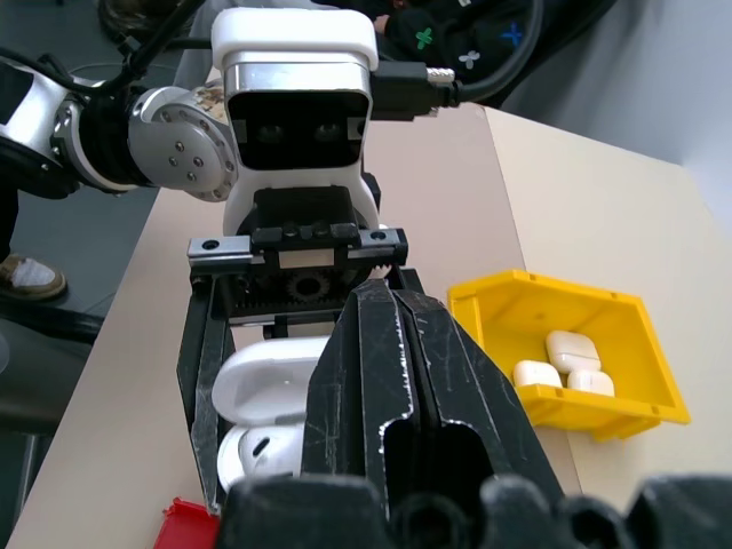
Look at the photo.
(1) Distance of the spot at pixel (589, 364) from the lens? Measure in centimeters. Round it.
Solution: I'd say 40 cm.
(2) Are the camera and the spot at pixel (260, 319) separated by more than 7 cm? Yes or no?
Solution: Yes.
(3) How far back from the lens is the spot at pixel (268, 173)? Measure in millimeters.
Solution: That's 148 mm.
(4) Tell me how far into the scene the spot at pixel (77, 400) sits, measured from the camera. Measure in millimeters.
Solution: 298 mm or so.
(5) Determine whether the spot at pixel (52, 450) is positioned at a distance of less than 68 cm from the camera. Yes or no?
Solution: Yes.
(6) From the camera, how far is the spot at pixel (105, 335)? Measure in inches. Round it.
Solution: It's roughly 13 in from the lens.
